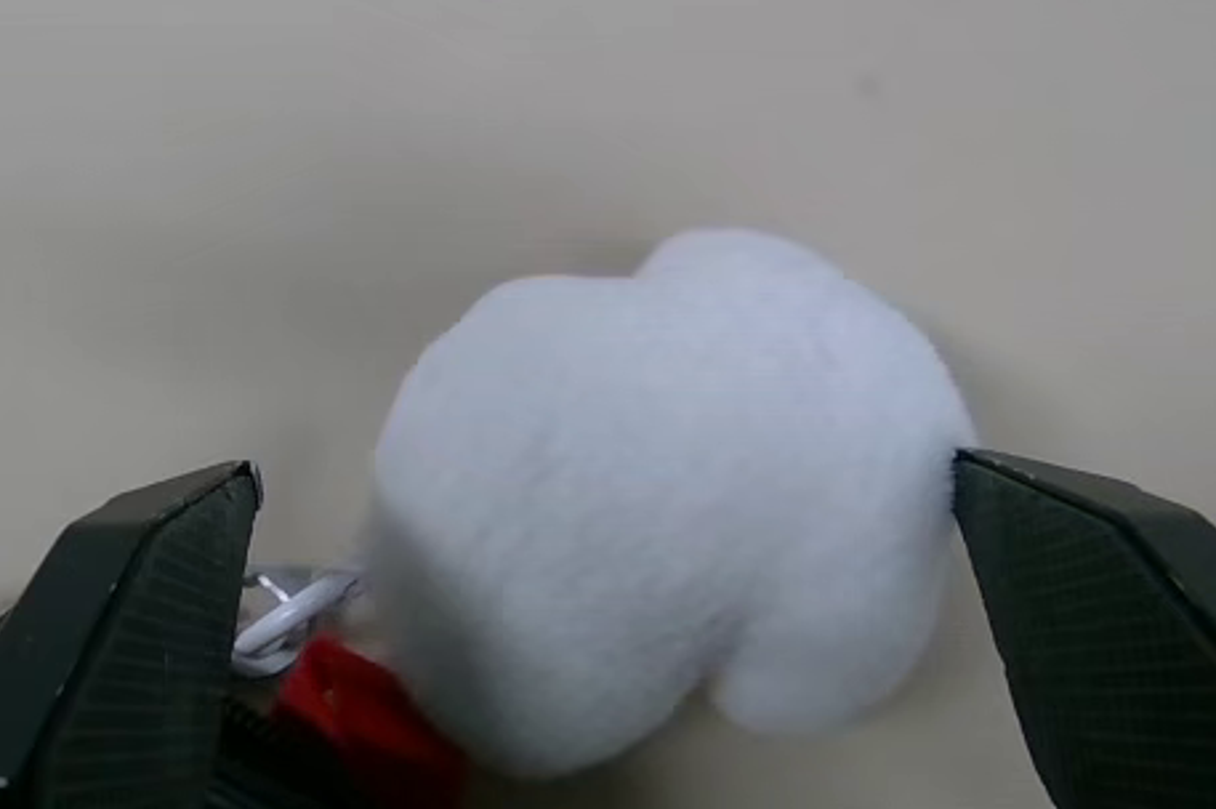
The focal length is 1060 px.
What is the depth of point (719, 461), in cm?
9.3
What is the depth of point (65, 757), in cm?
6.1
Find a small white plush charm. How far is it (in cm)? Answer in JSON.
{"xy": [677, 488], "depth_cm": 9.2}
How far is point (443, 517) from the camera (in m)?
0.096
